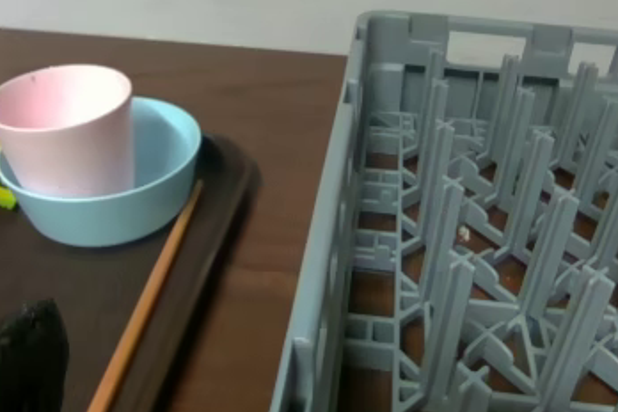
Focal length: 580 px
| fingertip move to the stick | left 10.4 cm, down 14.0 cm, forward 13.6 cm |
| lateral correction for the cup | left 17.2 cm |
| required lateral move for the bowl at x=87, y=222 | left |
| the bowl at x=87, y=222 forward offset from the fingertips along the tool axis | 20.1 cm |
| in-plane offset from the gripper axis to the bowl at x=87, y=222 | left 14.2 cm, down 10.9 cm |
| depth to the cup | 34.7 cm |
